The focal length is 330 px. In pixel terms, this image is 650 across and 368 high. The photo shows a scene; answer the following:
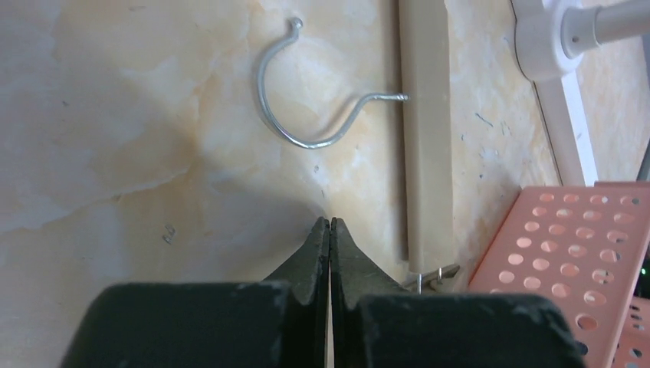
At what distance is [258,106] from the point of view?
0.431ft

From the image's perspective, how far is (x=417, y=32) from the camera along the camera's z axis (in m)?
0.169

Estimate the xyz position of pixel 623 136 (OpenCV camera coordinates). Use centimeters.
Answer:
(37.9, -6.2, 42.3)

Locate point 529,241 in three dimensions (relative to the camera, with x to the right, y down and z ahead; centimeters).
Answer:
(13.5, 3.9, 22.4)

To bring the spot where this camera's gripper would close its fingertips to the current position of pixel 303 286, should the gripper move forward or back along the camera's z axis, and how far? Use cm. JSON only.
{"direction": "back", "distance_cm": 7.3}

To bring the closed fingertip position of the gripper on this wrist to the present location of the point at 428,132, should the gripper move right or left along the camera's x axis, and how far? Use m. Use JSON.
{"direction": "right", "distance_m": 0.052}

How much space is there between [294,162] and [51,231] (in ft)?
0.277

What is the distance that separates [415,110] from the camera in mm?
173

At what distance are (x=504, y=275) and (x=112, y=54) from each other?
23.6cm

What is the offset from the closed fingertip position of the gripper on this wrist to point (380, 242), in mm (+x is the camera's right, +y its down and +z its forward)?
(27, 12, 27)

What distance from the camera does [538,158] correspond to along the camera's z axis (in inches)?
11.18

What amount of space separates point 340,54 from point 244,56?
0.048 metres

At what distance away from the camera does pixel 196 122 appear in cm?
11.8

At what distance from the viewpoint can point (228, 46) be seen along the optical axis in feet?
0.403

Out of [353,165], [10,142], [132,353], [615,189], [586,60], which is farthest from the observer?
[586,60]

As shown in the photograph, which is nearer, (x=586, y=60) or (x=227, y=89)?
(x=227, y=89)

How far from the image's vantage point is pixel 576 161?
292 millimetres

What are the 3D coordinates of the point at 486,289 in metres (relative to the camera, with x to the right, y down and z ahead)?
(0.101, 0.069, 0.214)

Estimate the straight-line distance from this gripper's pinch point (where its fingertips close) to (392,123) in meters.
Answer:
0.067

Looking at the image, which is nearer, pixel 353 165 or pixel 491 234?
pixel 353 165

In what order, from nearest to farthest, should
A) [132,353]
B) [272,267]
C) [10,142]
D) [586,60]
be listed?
[132,353]
[10,142]
[272,267]
[586,60]

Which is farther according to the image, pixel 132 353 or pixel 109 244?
pixel 109 244

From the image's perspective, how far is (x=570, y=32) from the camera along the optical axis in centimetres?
23.1

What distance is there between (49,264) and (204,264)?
0.045 metres

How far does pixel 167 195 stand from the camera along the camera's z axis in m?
0.113

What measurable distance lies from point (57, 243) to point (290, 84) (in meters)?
0.097

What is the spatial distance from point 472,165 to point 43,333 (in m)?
0.228
